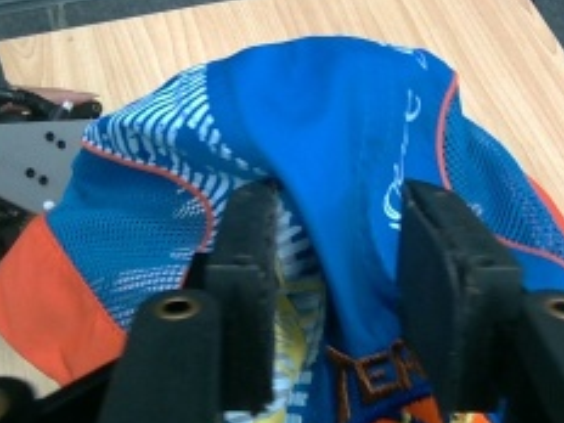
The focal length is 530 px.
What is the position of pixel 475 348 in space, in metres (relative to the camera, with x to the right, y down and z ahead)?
(0.027, 0.019, 0.073)

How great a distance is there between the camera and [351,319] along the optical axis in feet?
0.324

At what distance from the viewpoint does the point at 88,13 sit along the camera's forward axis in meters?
1.198

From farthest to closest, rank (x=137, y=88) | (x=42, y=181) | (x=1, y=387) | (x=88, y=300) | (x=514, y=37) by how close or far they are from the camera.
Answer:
(x=514, y=37) > (x=137, y=88) > (x=42, y=181) > (x=88, y=300) > (x=1, y=387)

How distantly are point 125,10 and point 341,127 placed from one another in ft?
3.984

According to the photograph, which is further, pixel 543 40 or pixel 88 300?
pixel 543 40

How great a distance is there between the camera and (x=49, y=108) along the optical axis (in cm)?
27.7

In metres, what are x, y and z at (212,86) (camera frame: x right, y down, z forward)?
(-0.019, -0.035, 0.148)

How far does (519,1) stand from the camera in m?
0.508

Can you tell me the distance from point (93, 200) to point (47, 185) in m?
0.111

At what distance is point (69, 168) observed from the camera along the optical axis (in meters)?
0.266

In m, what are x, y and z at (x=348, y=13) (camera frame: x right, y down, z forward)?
(0.062, -0.183, 0.479)

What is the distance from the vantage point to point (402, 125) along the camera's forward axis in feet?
0.494

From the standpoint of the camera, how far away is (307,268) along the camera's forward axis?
117 millimetres

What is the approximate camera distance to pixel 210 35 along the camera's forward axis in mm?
452

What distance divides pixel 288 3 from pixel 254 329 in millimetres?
450

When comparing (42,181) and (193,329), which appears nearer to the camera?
(193,329)

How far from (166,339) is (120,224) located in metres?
0.102

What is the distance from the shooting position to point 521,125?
45.0 centimetres

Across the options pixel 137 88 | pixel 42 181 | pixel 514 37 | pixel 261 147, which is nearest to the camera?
pixel 261 147

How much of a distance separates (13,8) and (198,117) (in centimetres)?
126.3

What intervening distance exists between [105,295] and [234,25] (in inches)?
14.15

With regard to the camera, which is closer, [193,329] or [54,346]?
[193,329]
